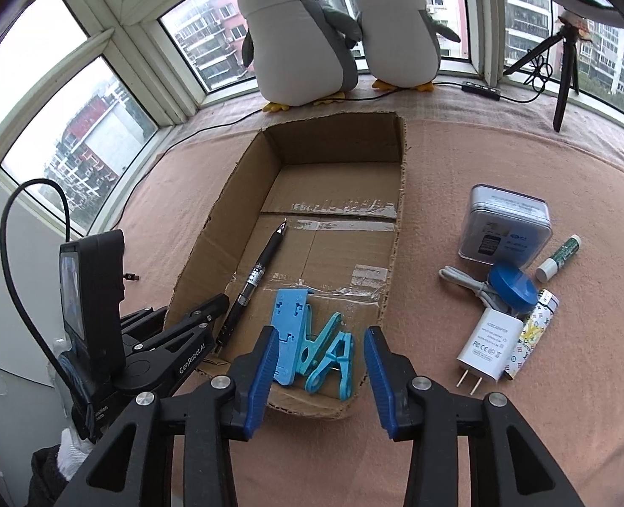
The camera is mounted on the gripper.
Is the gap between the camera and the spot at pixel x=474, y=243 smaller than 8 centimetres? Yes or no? No.
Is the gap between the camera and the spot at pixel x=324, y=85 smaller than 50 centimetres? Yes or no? Yes.
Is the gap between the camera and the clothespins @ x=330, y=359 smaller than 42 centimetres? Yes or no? Yes.
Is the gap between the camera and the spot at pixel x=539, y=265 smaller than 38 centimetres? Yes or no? Yes.
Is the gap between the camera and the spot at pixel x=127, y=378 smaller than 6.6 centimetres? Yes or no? No.
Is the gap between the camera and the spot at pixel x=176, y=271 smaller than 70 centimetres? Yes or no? Yes.
